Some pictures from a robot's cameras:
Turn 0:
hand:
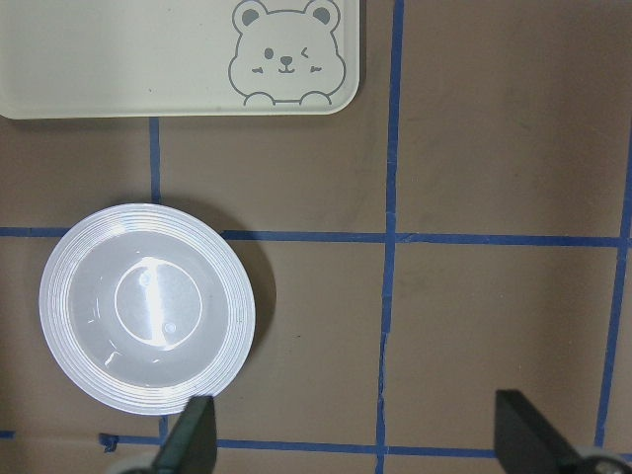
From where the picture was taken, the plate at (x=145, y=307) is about 49.5 centimetres away.
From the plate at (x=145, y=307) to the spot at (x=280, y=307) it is 14.6 centimetres.
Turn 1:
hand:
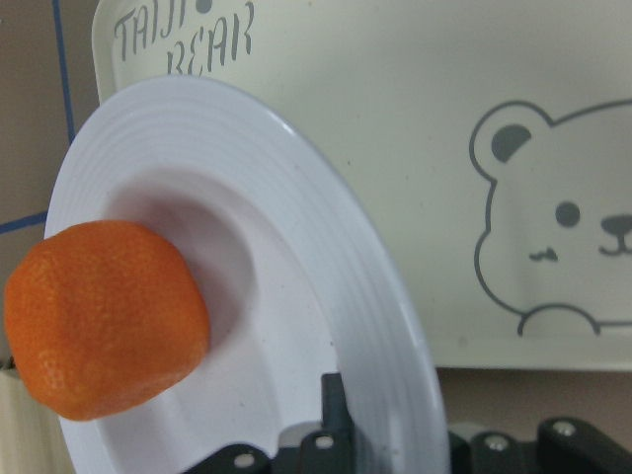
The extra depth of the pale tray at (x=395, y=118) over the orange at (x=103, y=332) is 7.8 centimetres.
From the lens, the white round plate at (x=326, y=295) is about 12.5 centimetres away.
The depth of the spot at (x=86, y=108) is 37.0 centimetres.
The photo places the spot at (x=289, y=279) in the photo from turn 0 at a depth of 48.8 centimetres.
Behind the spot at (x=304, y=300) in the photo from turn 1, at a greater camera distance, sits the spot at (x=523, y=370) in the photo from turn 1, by 4.9 centimetres.
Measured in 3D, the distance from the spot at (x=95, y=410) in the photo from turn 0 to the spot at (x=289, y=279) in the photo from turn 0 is 27.2 centimetres.
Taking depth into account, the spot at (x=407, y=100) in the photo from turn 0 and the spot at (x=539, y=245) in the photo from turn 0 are 20.1 centimetres apart.
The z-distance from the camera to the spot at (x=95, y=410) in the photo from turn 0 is 52.1 centimetres.
